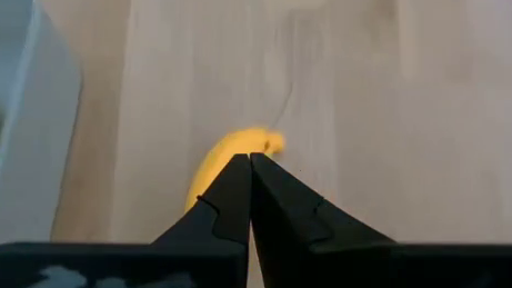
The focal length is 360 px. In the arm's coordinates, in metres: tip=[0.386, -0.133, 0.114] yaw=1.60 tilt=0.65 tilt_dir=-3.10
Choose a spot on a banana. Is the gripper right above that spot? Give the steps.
Banana: at (249, 141)
Going straight down, the gripper lands at: (232, 189)
Error right in the picture ≈ 0.009 m
Error up in the picture ≈ 0.024 m
Picture right, in the arm's axes = (cos(yaw), sin(yaw)) = (cos(1.60), sin(1.60)) = (-0.029, 1.000)
Picture up, in the arm's axes = (-sin(yaw), cos(yaw)) = (-1.000, -0.029)
Move = error right × picture right + error up × picture up = 0.009 × (-0.029, 1.000) + 0.024 × (-1.000, -0.029) = (-0.024, 0.008) m
Goal = tip + move = (0.386, -0.133) + (-0.024, 0.008) = (0.362, -0.125) m
Distance to move = √((-0.024)² + 0.008²) = 0.025 m
Lined up (within 0.02 m)? 0.025 ≥ 0.02, so no
